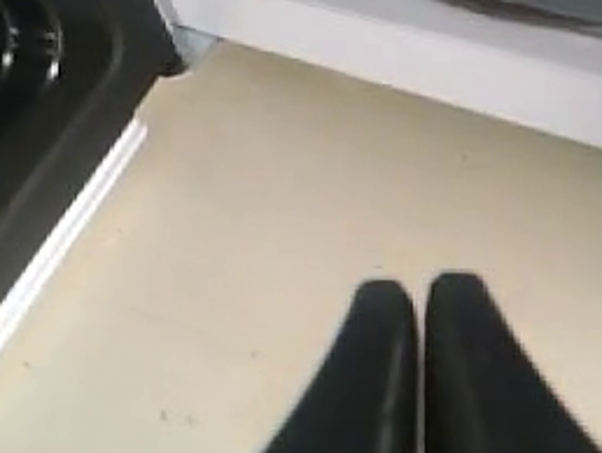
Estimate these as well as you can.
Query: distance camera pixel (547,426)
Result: 8.8 cm
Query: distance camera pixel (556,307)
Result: 32.3 cm
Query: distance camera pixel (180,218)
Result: 37.0 cm
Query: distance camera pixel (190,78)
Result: 40.6 cm
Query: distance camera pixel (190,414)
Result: 32.9 cm
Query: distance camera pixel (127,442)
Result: 32.8 cm
